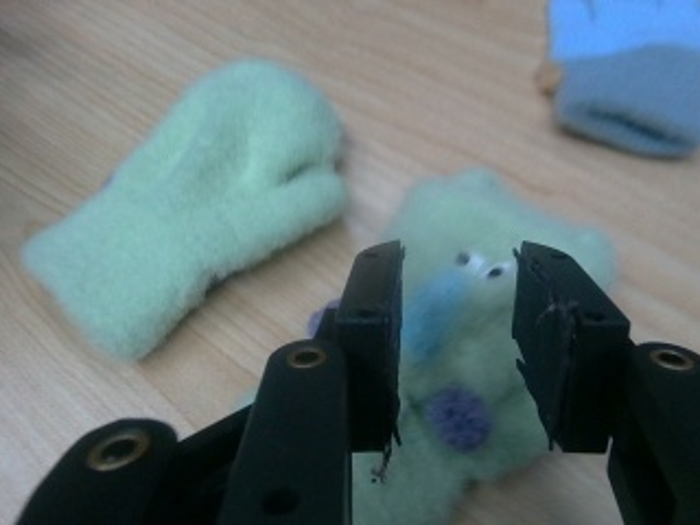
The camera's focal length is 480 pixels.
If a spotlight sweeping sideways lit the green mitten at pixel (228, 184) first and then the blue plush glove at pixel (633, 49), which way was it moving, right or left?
right
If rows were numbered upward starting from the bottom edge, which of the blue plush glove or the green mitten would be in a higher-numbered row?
the blue plush glove
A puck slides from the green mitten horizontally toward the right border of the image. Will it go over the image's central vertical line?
yes
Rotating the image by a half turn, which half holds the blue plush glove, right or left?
left
